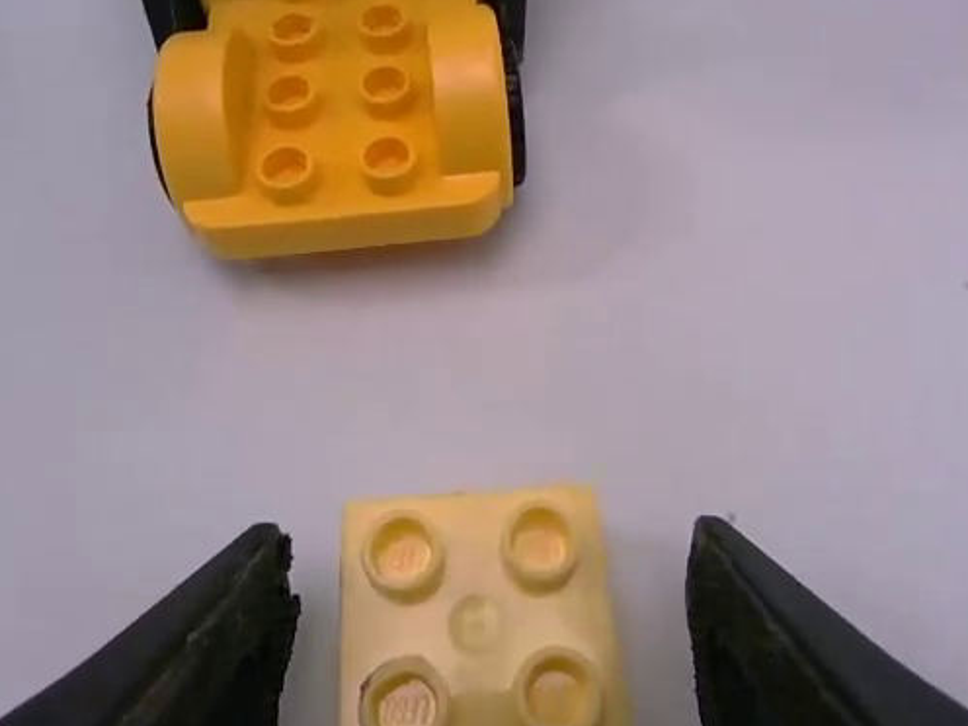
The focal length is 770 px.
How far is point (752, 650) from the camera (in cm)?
7.3
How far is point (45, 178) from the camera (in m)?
0.153
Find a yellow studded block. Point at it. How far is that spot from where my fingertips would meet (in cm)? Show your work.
Where the fingertips would meet: at (490, 564), depth ≈ 9.5 cm
Yellow studded block: at (479, 635), depth ≈ 8.5 cm
Ahead = object depth − fingertip depth = 8.5 − 9.5 = -1.0 cm
Right of the fingertips ≈ -0.1 cm
Down from the fingertips ≈ 0.4 cm
Distance = √(ahead² + right² + down²) = √((-1.0)² + (-0.1)² + 0.4²) = 1.1 cm
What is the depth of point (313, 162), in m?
0.122
